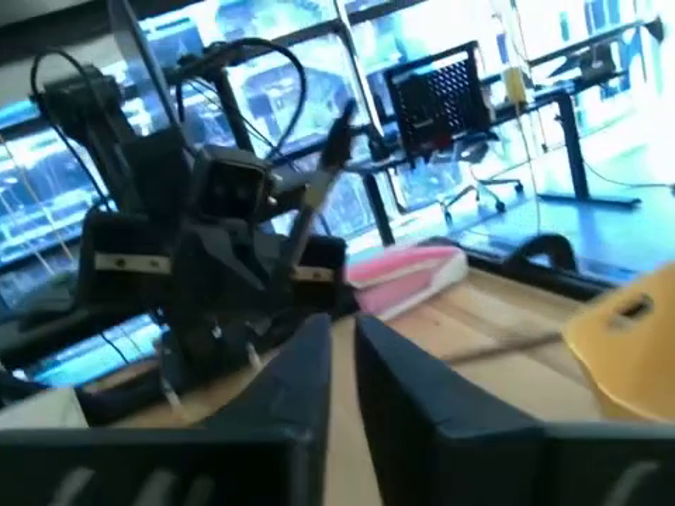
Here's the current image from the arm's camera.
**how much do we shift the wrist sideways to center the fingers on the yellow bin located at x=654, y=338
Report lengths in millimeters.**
Right: 234 millimeters

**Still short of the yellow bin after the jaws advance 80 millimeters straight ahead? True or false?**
True

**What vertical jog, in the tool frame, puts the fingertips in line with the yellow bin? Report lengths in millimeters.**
Down: 109 millimeters

